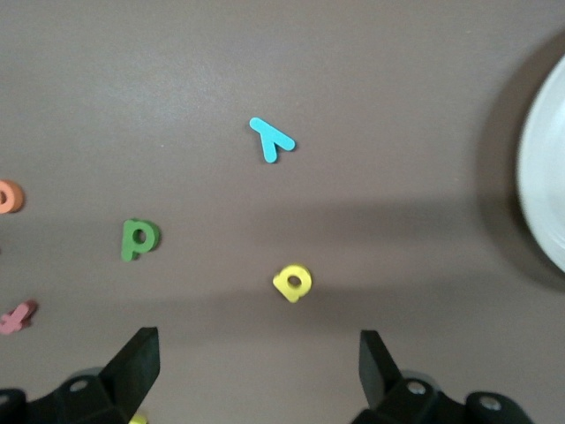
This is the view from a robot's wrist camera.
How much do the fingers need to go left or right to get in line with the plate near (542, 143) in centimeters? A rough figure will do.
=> 18 to the right
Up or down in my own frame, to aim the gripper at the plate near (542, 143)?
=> up
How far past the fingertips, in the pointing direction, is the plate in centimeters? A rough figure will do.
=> 7
